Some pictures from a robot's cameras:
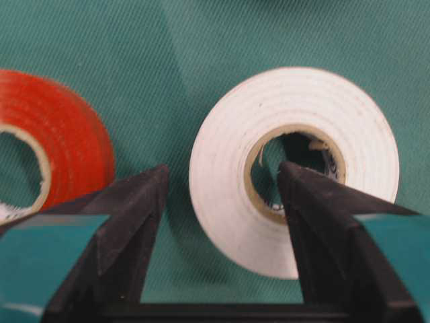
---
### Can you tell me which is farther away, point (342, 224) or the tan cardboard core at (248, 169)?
The tan cardboard core at (248, 169) is further away.

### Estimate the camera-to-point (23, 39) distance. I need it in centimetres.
Its depth is about 16.5 centimetres.

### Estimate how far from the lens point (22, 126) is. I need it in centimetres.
I'd say 14.9 centimetres.

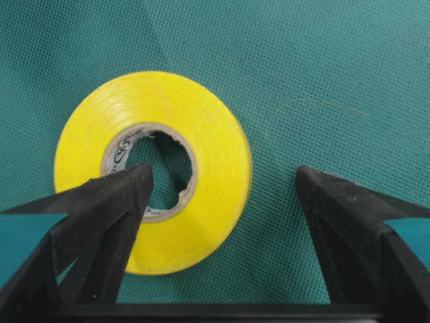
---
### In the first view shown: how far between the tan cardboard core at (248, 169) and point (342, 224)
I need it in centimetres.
Looks like 5.7 centimetres.

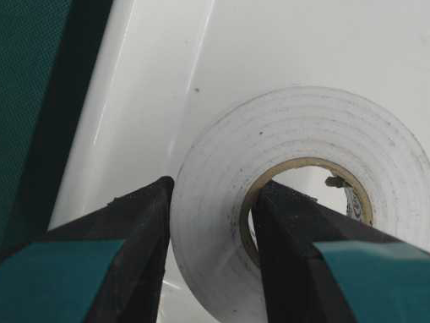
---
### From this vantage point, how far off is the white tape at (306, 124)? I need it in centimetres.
Close to 13.4 centimetres.

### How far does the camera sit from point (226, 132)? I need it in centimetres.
13.6 centimetres.

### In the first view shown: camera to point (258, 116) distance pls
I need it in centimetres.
Roughly 14.8 centimetres from the viewpoint.

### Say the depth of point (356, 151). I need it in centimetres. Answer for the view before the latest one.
I'd say 16.7 centimetres.

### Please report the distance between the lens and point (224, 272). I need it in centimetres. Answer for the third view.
The depth is 13.9 centimetres.

